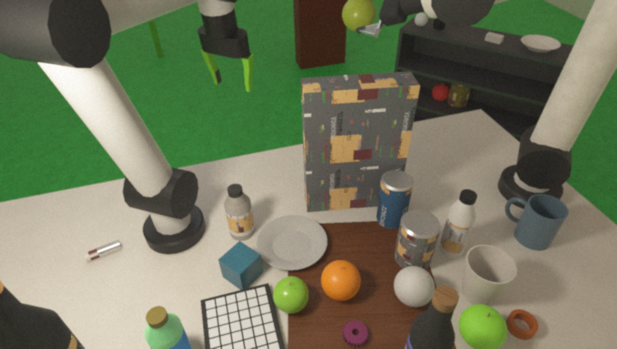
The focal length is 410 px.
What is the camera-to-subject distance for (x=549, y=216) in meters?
0.860

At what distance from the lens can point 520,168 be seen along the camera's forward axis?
2.922 feet

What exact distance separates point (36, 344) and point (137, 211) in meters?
0.468

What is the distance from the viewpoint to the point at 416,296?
0.713m

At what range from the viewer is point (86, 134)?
2478 millimetres

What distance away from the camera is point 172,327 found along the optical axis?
62.0cm

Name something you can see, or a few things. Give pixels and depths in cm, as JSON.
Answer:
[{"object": "bottle", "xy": [458, 225], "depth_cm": 77.7}, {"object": "box", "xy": [354, 136], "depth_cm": 81.4}, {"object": "gear", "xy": [355, 338], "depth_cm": 70.0}]

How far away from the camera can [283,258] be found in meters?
0.841

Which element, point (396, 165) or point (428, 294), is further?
point (396, 165)

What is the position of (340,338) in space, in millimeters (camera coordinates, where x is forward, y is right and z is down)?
(713, 55, 287)

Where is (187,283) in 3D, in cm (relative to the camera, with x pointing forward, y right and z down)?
(80.4, -23.8, 21.6)

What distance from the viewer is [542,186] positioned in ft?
2.932

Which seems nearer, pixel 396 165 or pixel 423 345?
pixel 423 345

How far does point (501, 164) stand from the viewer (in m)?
1.061

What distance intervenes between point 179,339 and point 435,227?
18.91 inches

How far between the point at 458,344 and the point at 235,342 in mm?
383

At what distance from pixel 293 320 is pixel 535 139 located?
63.0 centimetres

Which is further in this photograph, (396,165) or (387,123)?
(396,165)
